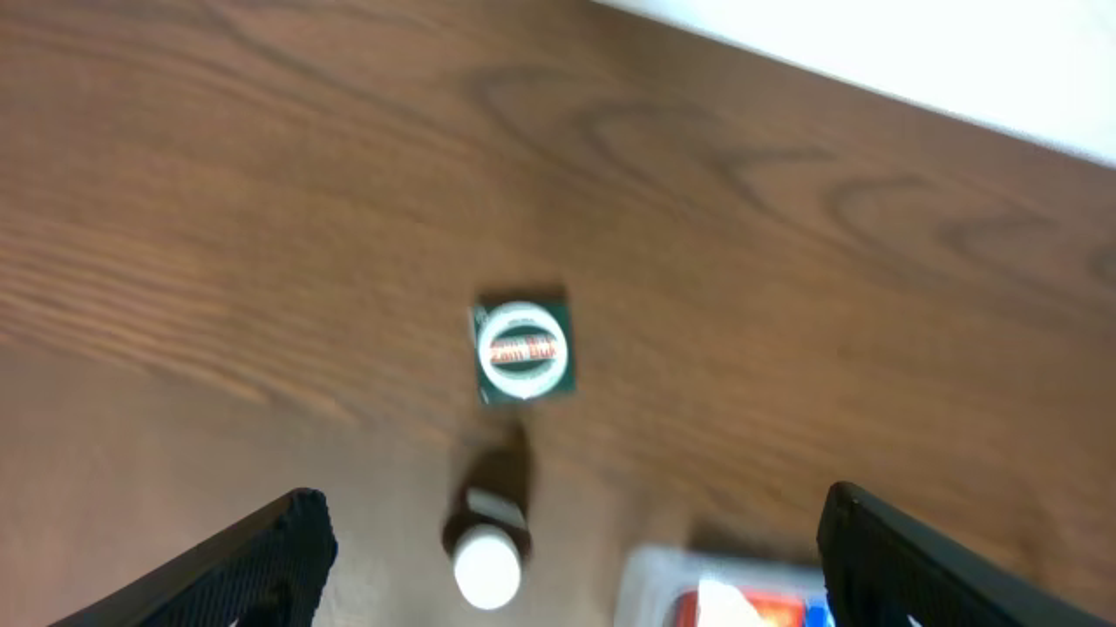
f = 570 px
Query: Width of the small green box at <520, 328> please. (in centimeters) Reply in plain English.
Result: A gripper closing on the small green box at <520, 328> needs an opening of about 6.3 cm.
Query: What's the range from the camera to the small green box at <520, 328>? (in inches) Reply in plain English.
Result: The distance from the camera to the small green box at <520, 328> is 14.7 in.
